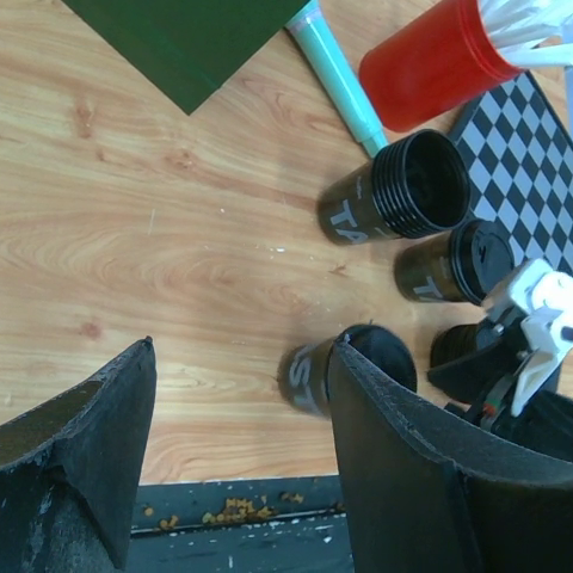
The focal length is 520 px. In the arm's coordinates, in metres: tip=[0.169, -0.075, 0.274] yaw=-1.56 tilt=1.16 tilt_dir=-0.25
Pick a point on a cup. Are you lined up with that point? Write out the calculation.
Cup: pixel (400, 197)
Spot straight below the gripper: (53, 376)
Error right in the image ≈ 0.237 m
Error up in the image ≈ 0.148 m
Image right, in the arm's axes = (cos(yaw), sin(yaw)) = (cos(-1.56), sin(-1.56)) = (0.011, -1.000)
Image up, in the arm's axes = (-sin(yaw), cos(yaw)) = (1.000, 0.011)
Move = error right · image right + error up · image up = 0.237 · (0.011, -1.000) + 0.148 · (1.000, 0.011) = (0.151, -0.235) m
Goal = tip + move = (0.169, -0.075) + (0.151, -0.235) = (0.320, -0.310) m
Length of the move = √(0.151² + (-0.235)²) = 0.279 m
Lined up (within 0.02 m)? 0.279 ≥ 0.02, so no
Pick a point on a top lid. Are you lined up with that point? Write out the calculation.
Top lid: pixel (481, 250)
Spot straight below the gripper: (53, 376)
Error right in the image ≈ 0.369 m
Error up in the image ≈ 0.130 m
Image right, in the arm's axes = (cos(yaw), sin(yaw)) = (cos(-1.56), sin(-1.56)) = (0.011, -1.000)
Image up, in the arm's axes = (-sin(yaw), cos(yaw)) = (1.000, 0.011)
Move = error right · image right + error up · image up = 0.369 · (0.011, -1.000) + 0.130 · (1.000, 0.011) = (0.134, -0.368) m
Goal = tip + move = (0.169, -0.075) + (0.134, -0.368) = (0.303, -0.443) m
Length of the move = √(0.134² + (-0.368)²) = 0.392 m
Lined up (within 0.02 m)? 0.392 ≥ 0.02, so no
